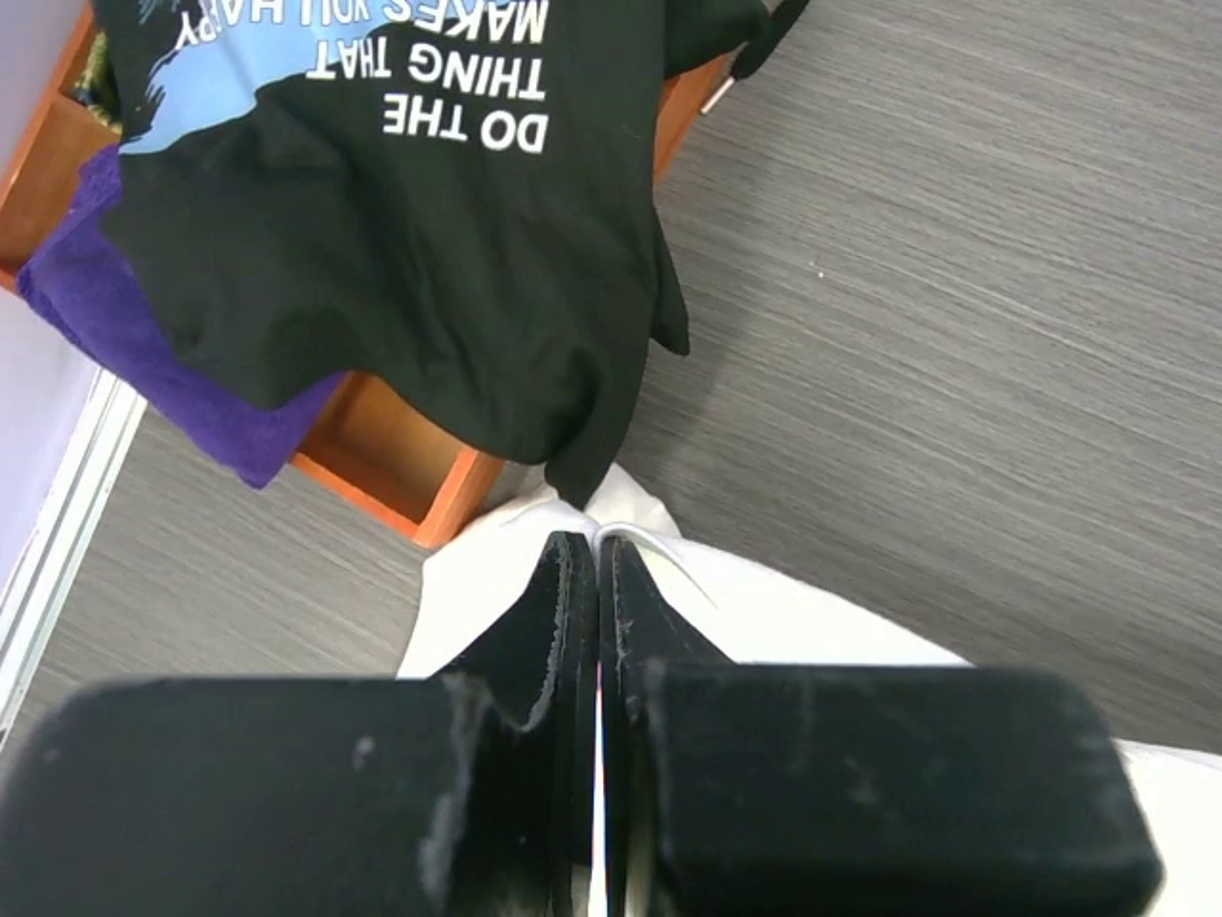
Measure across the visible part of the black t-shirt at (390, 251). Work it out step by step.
True size: about 19.4 cm
Endpoints: (125, 251), (665, 251)
Size in pixels = 665 - 125 = 540 px
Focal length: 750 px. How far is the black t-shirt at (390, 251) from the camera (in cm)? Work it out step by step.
Depth = focal length * true size / size in pixels = 750 * 19.4 / 540 = 26.9 cm
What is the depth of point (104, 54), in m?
0.325
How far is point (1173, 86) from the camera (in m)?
0.311
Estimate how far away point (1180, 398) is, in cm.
31.0
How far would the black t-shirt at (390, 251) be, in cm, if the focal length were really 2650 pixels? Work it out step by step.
Depth = focal length * true size / size in pixels = 2650 * 19.4 / 540 = 95.2 cm
